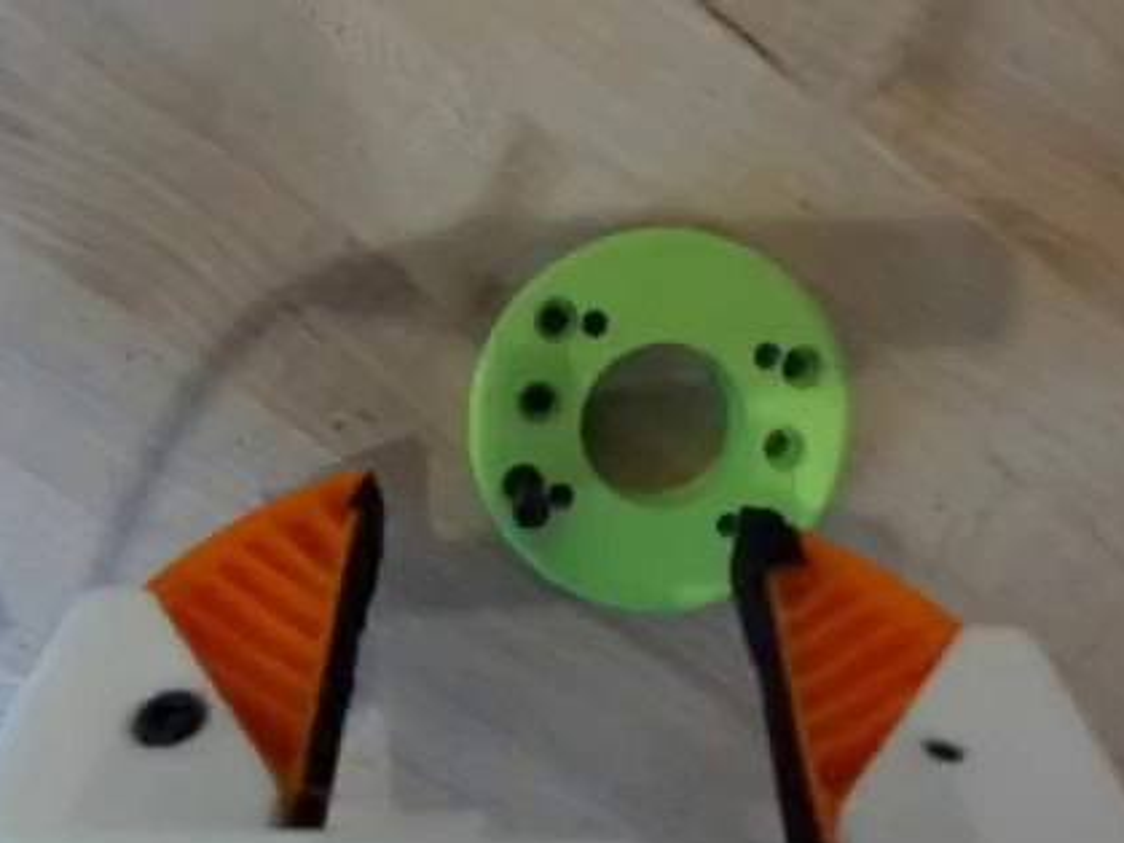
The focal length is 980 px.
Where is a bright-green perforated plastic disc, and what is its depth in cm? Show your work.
Pixel: (631, 549)
Edges: (507, 540), (802, 290)
Size in the image = sqrt((802 - 507)^2 + (540 - 290)^2) = 387 px
Physical size ≈ 8.7 cm
Distance from the camera = focal length * physical size / size in the image = 980 * 8.7 / 387 = 22.0 cm
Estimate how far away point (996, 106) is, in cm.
23.5
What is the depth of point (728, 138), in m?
0.233
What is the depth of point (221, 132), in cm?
22.6
